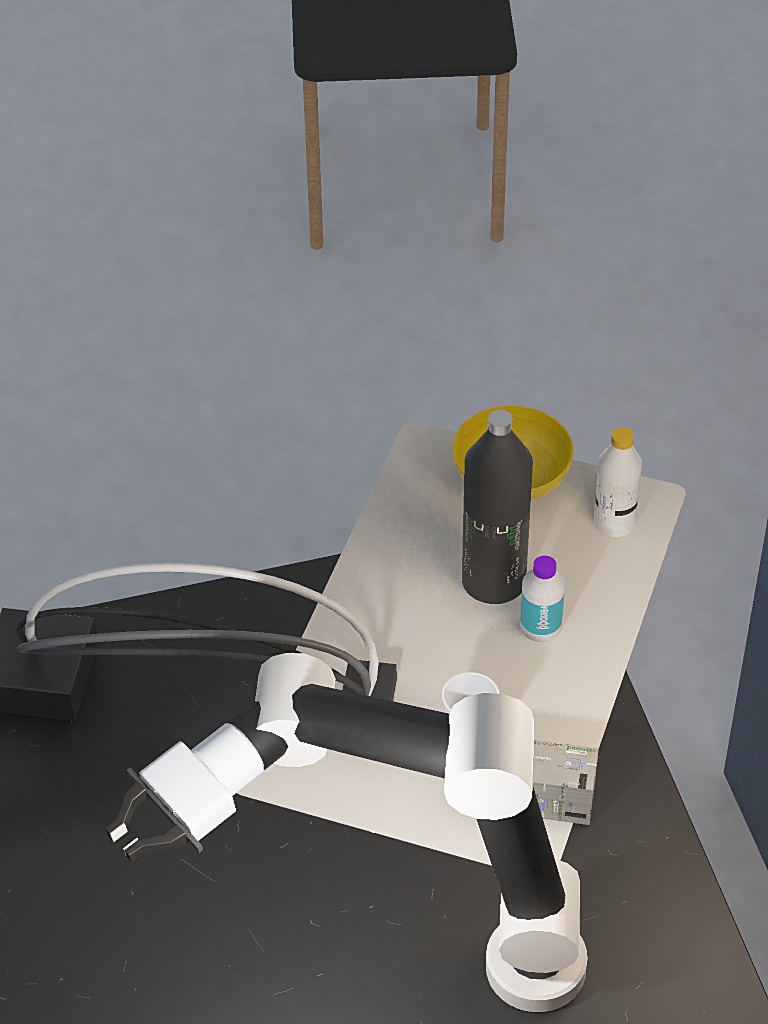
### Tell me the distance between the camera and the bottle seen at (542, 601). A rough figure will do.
2.9 m.

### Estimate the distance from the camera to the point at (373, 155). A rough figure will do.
4.9 m.

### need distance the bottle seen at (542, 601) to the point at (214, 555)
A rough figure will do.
1.3 m.

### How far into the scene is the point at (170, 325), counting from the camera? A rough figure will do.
4.5 m.

